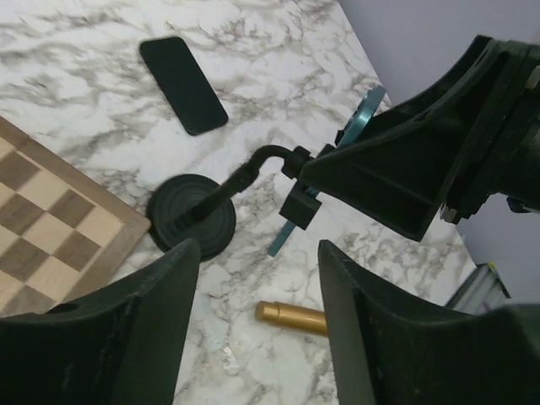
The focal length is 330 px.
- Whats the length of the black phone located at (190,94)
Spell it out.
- fifteen centimetres
